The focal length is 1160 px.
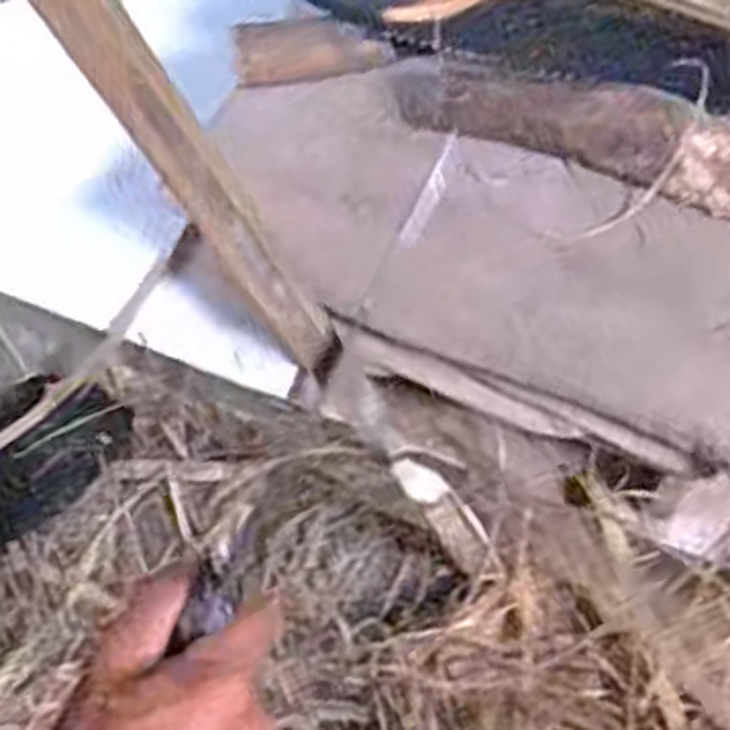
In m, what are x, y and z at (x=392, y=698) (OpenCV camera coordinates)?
(0.017, 0.208, 0.754)

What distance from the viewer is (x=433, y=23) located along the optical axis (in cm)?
75.9

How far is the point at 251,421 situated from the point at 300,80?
0.813 feet

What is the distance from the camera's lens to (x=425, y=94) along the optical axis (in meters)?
0.740

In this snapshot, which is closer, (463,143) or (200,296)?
(463,143)

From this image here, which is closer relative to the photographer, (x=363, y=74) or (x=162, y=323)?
(x=363, y=74)

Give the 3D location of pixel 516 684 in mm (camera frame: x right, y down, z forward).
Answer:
(94, 197, 746)

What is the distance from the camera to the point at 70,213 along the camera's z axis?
2.929ft

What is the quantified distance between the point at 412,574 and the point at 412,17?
0.385 m

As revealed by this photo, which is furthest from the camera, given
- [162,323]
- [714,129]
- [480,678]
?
[162,323]

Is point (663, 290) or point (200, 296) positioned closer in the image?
point (663, 290)

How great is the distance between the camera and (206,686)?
1.523 feet

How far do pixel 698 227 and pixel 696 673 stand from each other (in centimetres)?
27.7

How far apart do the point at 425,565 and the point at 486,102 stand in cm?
32.5

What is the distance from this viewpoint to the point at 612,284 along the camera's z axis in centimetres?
69.1

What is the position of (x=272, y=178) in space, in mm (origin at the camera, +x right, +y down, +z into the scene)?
(-60, -121, 738)

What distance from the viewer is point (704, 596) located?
0.766 metres

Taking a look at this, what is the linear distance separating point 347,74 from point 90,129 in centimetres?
25.0

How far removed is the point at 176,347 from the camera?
0.852 meters

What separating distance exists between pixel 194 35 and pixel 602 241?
500mm

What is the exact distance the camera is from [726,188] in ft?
2.275

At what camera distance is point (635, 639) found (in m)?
0.747

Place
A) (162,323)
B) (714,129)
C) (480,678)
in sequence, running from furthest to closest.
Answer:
(162,323), (480,678), (714,129)
